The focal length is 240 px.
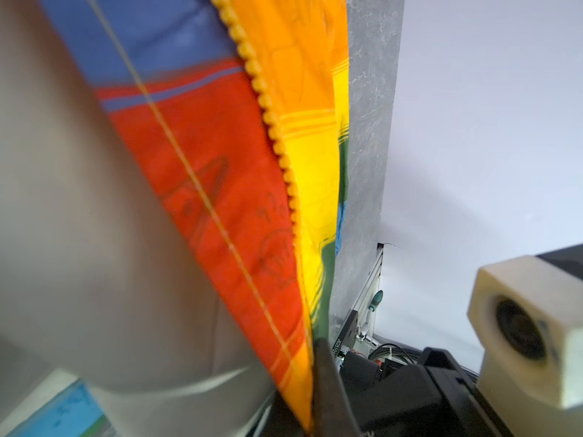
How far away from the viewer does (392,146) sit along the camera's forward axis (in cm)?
49.7

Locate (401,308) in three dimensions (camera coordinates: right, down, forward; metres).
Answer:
(0.292, 0.223, 0.641)

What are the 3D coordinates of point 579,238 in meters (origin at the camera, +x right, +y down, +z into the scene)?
(0.514, 0.033, 0.415)

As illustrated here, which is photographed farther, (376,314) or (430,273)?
(376,314)

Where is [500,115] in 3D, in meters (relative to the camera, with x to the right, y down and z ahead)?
(0.365, -0.168, 0.409)

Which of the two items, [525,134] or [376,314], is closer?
[525,134]

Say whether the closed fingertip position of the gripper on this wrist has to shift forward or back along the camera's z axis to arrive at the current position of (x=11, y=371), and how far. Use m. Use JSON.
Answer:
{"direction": "back", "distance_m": 0.021}

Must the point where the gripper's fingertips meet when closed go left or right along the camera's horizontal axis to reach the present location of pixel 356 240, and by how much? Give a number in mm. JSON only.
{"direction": "right", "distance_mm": 99}

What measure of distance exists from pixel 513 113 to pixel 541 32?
109mm

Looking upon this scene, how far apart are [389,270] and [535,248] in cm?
28.2

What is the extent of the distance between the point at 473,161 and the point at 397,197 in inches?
5.92

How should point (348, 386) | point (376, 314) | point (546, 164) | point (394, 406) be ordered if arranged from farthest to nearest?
1. point (376, 314)
2. point (546, 164)
3. point (348, 386)
4. point (394, 406)

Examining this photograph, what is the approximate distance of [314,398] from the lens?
0.07 meters

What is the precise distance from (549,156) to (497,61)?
176mm

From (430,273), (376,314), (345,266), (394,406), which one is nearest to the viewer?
(394,406)

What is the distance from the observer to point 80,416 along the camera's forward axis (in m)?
0.09

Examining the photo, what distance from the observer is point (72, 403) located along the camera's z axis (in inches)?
3.40

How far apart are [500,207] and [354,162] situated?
1.180 feet

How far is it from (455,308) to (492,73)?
18.28 inches

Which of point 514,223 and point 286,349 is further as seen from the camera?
point 514,223

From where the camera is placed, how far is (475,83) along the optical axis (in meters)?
0.41

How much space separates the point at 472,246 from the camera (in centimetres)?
50.5

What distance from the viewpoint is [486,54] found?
1.279 ft

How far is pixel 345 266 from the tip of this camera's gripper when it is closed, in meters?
0.27

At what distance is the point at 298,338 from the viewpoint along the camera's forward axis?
0.08m

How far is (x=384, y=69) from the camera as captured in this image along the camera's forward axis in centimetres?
35.6

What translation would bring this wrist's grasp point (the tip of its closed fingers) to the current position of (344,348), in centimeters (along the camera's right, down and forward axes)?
(7.8, 13.6, 28.0)
